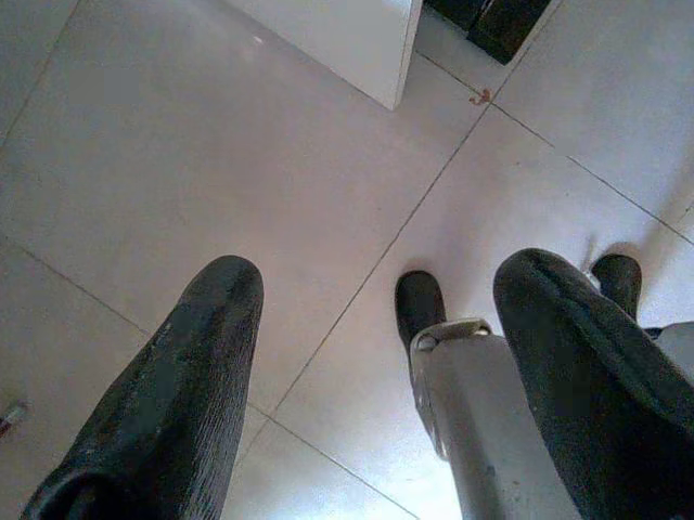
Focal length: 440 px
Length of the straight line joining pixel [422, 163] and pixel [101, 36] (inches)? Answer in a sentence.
The distance is about 19.4 inches.

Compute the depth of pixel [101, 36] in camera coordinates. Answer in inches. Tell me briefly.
Maybe 24.7 inches.

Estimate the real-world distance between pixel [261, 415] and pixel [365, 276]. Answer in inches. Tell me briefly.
Looks like 10.2 inches.

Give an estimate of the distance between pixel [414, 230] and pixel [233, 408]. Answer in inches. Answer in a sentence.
It comes to 21.8 inches.

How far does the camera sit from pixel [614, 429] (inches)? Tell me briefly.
Estimated at 2.5 inches.

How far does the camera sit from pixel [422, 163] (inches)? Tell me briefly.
About 23.9 inches from the camera.

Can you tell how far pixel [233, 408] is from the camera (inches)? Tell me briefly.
About 3.2 inches from the camera.

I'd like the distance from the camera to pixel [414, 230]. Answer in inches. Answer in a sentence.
It's 24.3 inches away.

